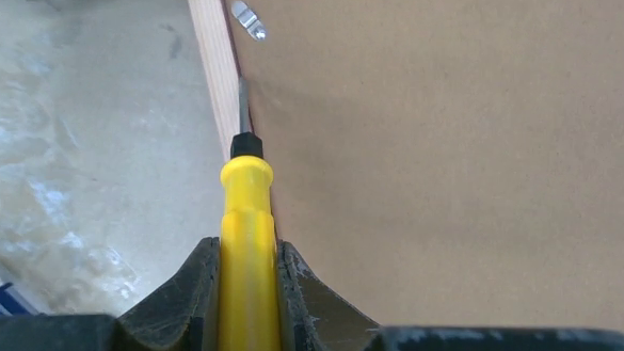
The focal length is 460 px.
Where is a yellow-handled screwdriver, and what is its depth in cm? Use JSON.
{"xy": [246, 314], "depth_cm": 11.2}
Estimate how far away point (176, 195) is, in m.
0.247
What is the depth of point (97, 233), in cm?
25.4
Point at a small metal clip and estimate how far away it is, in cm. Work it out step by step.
Position in the image: (243, 13)
Opposite edges: (233, 2), (265, 37)
Span in pixels = √((265 - 233)² + (37 - 2)²) = 47 px
Actual span ≈ 2.3 cm
Distance = focal length × actual span / span in pixels = 460 × 2.3 / 47 = 22.5 cm
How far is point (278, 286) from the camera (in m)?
0.110
